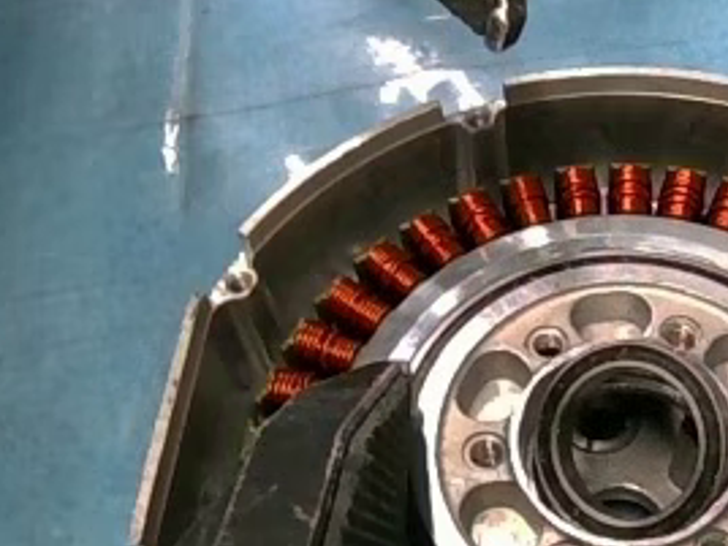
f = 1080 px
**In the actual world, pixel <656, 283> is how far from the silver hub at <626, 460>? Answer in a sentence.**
The estimated distance from the silver hub at <626, 460> to pixel <656, 283> is 1.9 centimeters.

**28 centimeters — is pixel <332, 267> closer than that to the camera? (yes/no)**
yes

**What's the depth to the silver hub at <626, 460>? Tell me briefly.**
The depth of the silver hub at <626, 460> is 10.4 centimeters.

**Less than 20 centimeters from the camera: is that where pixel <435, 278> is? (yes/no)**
yes

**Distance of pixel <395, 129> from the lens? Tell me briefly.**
The camera's distance to pixel <395, 129> comes out to 12.1 centimeters.

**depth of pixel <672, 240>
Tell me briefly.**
From the lens, pixel <672, 240> is about 11.5 centimeters away.

